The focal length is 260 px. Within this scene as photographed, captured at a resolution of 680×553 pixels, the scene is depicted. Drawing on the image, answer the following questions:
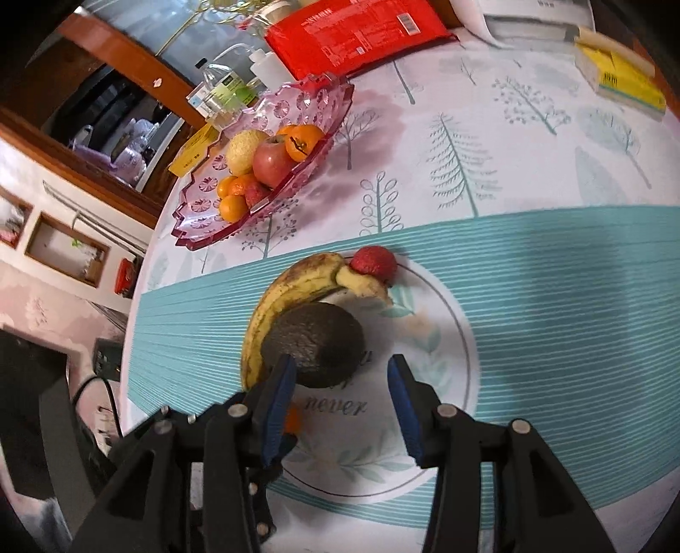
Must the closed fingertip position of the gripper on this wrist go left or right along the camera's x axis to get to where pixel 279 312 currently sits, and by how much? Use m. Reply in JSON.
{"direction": "left", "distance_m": 0.049}

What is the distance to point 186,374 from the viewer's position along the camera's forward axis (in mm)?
281

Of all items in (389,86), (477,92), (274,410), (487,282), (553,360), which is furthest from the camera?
(389,86)

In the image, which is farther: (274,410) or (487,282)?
(487,282)

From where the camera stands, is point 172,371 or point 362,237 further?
point 172,371

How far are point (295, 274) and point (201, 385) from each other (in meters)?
0.19

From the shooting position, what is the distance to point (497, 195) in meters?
0.17

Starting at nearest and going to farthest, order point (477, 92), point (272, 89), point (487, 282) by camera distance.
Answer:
point (487, 282) → point (477, 92) → point (272, 89)

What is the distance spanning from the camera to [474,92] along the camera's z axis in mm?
208

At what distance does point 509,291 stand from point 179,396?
37.9cm

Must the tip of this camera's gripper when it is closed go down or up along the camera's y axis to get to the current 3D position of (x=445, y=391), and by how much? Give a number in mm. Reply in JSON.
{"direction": "down", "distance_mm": 27}

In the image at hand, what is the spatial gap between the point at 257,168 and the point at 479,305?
9.87 inches

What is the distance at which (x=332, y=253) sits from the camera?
185mm

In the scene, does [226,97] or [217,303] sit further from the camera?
[226,97]

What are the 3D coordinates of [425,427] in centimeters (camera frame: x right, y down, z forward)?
(2.7, 4.4, 7.3)

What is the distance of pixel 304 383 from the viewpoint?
0.16 m

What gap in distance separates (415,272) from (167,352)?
35.8 cm

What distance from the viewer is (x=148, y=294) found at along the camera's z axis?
1.384 feet

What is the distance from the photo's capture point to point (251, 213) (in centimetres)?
18.5

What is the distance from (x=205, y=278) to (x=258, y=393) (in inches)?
11.03

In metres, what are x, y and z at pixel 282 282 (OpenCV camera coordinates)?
(-0.045, -0.008, 0.196)

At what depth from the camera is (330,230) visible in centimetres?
23.6

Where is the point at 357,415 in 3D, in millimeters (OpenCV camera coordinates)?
(12, 88, 171)

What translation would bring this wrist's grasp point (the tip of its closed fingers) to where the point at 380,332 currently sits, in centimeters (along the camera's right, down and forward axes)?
(2.7, -0.8, 5.4)

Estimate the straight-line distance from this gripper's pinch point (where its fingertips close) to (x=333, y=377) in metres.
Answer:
0.03

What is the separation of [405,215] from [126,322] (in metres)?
1.83

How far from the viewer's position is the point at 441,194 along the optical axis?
0.633ft
